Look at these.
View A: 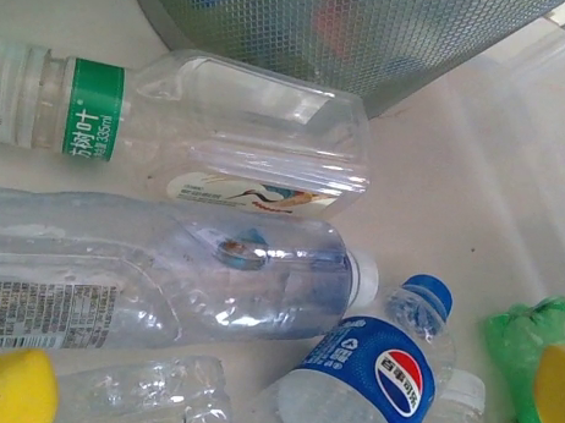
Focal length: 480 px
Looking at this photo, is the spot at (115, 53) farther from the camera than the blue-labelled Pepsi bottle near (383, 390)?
yep

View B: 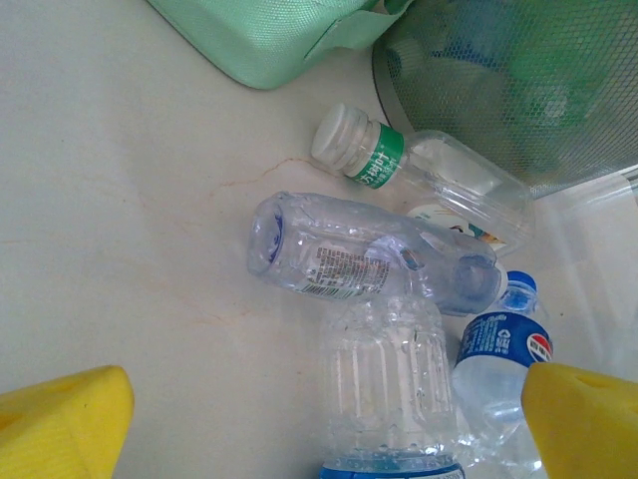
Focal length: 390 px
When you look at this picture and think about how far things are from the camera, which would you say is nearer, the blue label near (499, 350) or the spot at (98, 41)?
the spot at (98, 41)

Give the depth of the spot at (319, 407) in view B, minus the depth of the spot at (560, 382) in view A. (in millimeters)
114 millimeters

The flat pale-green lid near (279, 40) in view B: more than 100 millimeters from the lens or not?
yep

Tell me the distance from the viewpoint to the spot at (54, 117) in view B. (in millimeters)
174 millimeters

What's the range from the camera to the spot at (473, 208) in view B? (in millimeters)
259 millimeters

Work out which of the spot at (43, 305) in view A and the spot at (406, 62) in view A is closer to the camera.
the spot at (43, 305) in view A

